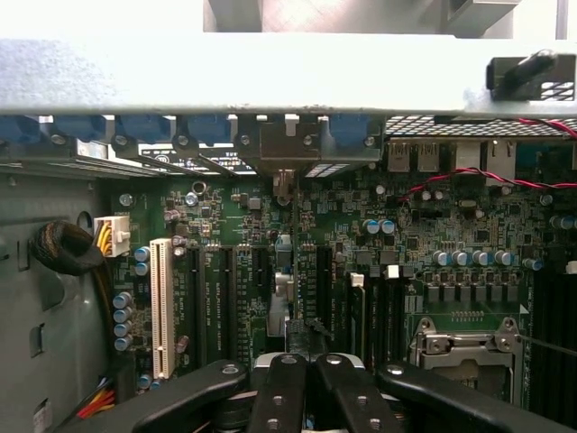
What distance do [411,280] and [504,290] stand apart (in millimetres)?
62

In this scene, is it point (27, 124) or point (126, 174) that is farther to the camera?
point (126, 174)

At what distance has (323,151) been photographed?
0.12m

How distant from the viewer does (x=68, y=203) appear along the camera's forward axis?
0.19m

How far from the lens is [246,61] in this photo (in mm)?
75

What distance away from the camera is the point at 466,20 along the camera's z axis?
21.8 cm

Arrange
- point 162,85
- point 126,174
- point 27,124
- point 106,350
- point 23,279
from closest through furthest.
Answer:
point 162,85 → point 27,124 → point 23,279 → point 126,174 → point 106,350

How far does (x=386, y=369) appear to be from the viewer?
0.10 meters

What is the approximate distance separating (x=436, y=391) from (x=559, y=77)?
0.261ft

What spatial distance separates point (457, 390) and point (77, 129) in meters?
0.13

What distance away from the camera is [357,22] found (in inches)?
9.35

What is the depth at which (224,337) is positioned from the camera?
230mm

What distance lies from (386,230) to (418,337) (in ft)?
0.25

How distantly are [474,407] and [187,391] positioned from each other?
2.76 inches

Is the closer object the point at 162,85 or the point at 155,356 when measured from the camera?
the point at 162,85

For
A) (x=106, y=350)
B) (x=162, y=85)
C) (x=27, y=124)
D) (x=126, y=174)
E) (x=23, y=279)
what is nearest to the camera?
(x=162, y=85)

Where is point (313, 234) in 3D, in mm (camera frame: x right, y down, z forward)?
(16, 9, 228)

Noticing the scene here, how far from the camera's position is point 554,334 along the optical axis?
0.765 ft

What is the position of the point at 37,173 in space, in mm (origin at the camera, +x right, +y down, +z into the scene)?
(-117, -22, 164)

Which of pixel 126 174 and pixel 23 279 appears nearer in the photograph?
pixel 23 279

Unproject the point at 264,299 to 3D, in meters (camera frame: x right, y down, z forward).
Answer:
(-0.015, 0.051, 0.230)

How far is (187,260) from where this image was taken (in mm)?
225

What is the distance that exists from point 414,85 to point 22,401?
8.03 inches
